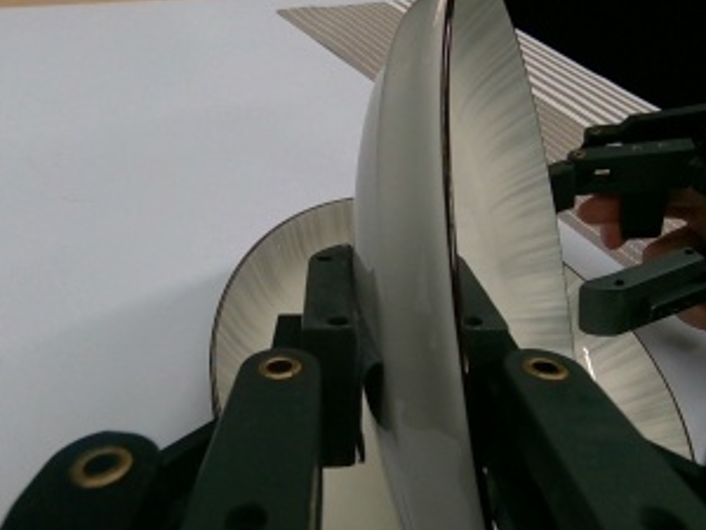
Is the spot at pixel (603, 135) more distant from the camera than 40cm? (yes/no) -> No
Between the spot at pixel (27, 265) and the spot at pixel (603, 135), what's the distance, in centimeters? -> My estimate is 27.0cm.
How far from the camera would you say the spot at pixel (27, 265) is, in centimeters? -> The spot at pixel (27, 265) sits about 21.5cm away.
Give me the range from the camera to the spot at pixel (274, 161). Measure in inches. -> 12.3in or so.
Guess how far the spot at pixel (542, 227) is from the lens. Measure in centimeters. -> 21.4cm.
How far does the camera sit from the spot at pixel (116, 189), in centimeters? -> I'd estimate 26.0cm.
